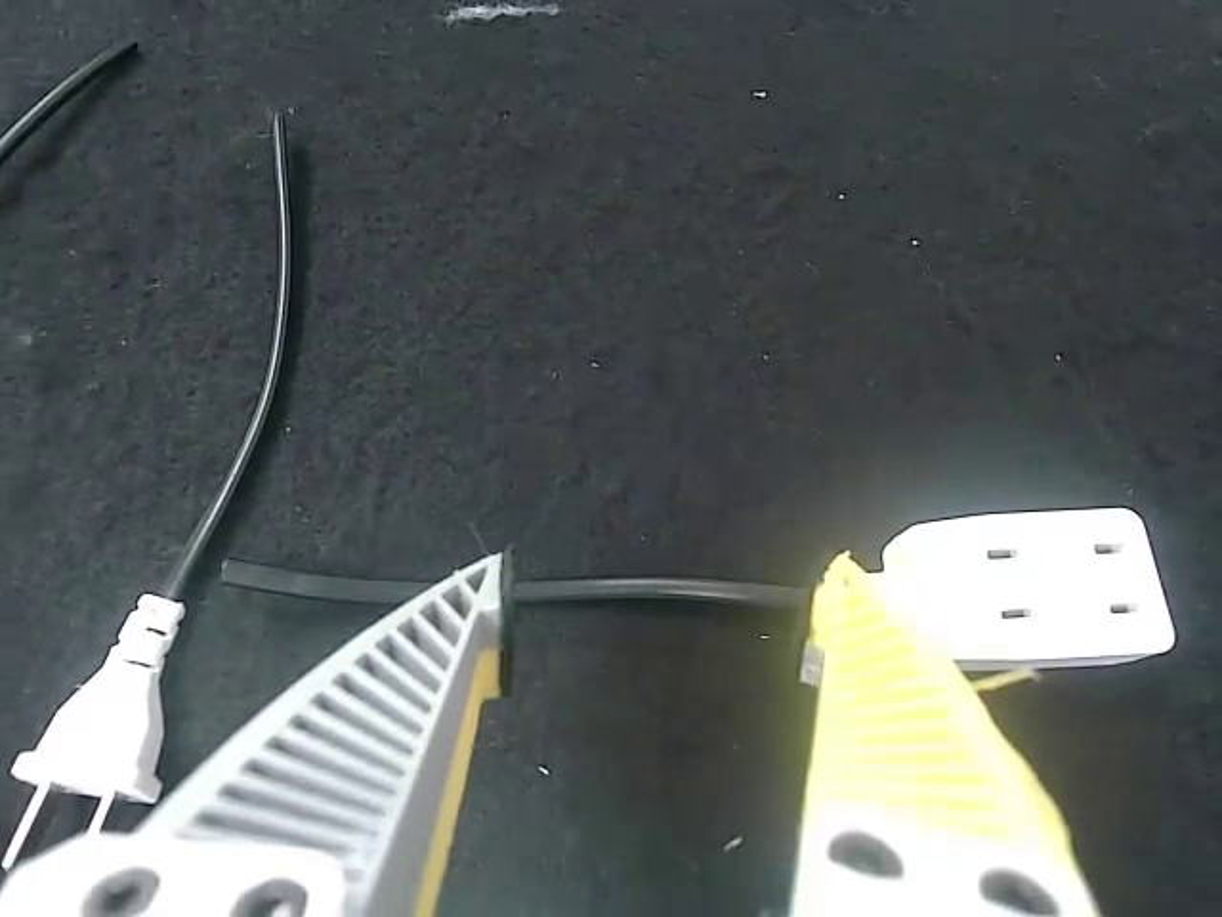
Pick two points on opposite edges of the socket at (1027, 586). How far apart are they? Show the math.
Physical size ≈ 3.0 cm
Endpoints: (1024, 513), (1032, 668)
Size in pixels = sqrt((1032 - 1024)^2 + (668 - 513)^2) = 155 px
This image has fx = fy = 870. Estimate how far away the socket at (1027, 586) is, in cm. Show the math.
Distance from the camera = focal length * physical size / size in pixels = 870 * 3.0 / 155 = 16.8 cm
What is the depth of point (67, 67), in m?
0.25
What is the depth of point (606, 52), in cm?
25.6
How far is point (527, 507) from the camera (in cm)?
19.5
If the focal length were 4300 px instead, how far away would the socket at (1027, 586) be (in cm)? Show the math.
Distance from the camera = focal length * physical size / size in pixels = 4300 * 3.0 / 155 = 83.2 cm
